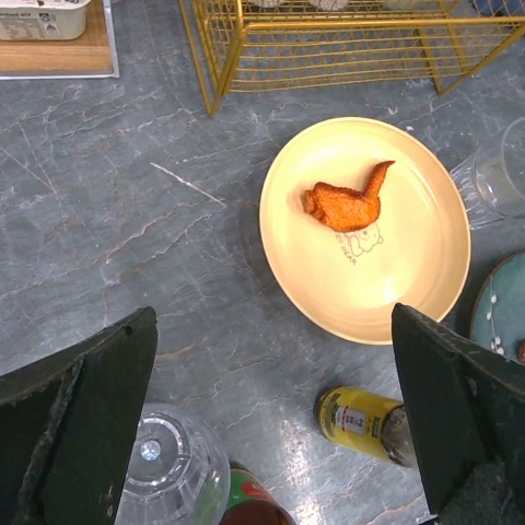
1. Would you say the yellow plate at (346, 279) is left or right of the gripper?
right
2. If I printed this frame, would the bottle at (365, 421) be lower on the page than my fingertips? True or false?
true
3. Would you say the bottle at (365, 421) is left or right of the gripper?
right
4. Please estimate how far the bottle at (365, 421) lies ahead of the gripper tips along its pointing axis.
1.6cm
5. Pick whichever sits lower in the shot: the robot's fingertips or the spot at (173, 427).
the spot at (173, 427)
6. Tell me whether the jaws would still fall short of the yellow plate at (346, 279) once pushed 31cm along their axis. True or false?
false
